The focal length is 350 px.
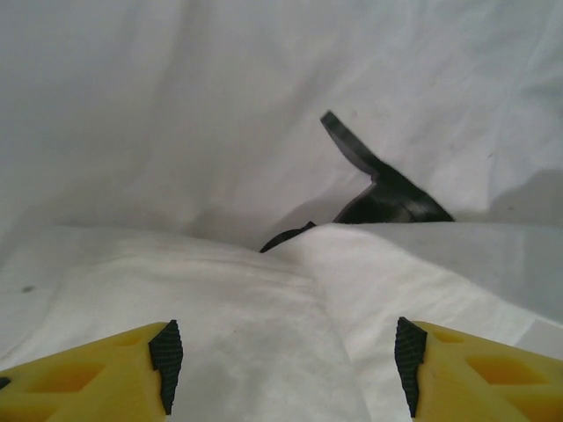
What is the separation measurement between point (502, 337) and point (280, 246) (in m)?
0.13

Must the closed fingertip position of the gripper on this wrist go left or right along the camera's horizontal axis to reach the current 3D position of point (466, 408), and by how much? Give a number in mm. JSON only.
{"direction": "right", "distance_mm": 30}

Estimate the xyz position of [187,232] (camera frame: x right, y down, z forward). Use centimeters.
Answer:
(-4.2, 1.0, 15.5)

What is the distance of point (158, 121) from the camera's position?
0.15m

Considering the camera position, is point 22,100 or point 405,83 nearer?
point 22,100

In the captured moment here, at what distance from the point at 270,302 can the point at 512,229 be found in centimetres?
13.1

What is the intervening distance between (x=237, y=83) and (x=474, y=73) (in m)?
0.12

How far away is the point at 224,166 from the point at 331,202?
52mm

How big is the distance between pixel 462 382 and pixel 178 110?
0.14 metres

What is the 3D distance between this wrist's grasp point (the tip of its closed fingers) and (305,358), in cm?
7.9

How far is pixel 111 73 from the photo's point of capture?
145 mm

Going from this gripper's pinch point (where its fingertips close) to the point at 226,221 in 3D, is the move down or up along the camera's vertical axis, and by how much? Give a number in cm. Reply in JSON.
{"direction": "up", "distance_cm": 3.0}

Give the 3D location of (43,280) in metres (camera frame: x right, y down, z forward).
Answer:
(-0.102, 0.030, 0.147)

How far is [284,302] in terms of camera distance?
0.535 feet

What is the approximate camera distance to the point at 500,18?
0.556 ft

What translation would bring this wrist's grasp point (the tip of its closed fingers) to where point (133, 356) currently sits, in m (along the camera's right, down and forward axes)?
(-0.033, -0.004, -0.022)

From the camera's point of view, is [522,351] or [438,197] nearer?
[522,351]

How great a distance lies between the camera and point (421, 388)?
0.08 m

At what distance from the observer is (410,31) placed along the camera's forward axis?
0.16 metres

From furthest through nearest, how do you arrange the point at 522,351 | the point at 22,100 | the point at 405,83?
1. the point at 405,83
2. the point at 22,100
3. the point at 522,351

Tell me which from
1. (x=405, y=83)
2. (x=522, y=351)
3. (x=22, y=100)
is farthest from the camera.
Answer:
(x=405, y=83)

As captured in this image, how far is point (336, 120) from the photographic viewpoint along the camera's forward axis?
161 millimetres

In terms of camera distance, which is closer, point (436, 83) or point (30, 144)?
point (30, 144)

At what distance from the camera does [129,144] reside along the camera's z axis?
0.15m

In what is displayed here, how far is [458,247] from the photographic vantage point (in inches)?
6.81

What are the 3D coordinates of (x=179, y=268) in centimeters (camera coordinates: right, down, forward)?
(-4.6, 2.6, 15.5)

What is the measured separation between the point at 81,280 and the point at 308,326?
0.10m
